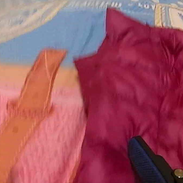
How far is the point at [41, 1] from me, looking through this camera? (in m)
Close to 0.513 m.
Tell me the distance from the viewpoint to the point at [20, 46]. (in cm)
Roughly 28.3 cm.
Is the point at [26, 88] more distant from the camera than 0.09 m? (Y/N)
Y.
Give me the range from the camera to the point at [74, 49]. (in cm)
Its depth is about 26.2 cm.
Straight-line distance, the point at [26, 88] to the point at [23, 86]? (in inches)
It comes to 0.3 in.
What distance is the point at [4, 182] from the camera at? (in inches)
Its depth is about 4.6 in.
